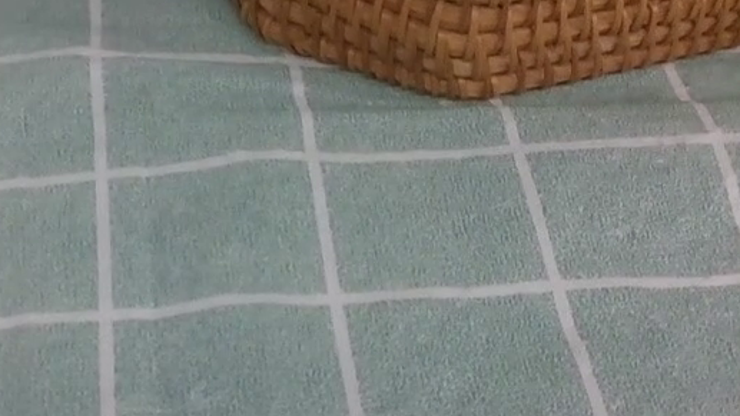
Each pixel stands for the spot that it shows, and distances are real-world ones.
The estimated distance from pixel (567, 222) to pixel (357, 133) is 53 mm.
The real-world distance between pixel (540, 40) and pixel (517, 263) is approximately 59 mm.
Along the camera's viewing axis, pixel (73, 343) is 252 mm out.
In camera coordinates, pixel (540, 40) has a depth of 306 mm.
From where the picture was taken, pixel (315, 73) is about 316 mm away.
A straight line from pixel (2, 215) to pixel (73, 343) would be 40 mm long.
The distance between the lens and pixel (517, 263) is 278 mm.
